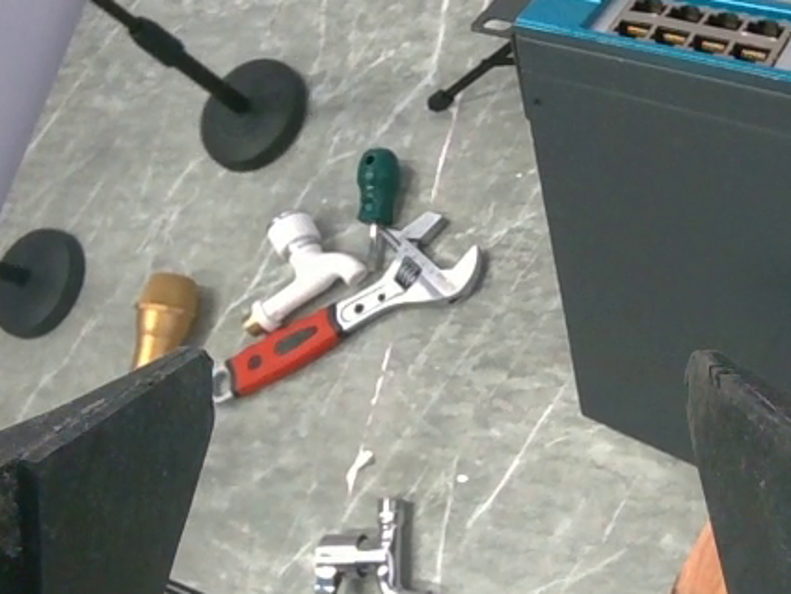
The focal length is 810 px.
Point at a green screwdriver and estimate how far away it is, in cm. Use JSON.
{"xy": [376, 162], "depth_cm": 63.7}
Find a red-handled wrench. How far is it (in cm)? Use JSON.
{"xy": [414, 283], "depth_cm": 61.0}
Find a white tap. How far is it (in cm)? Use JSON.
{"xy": [321, 265], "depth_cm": 63.7}
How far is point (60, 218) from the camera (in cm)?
80.7
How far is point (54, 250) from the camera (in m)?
0.77
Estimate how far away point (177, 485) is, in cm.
13.3
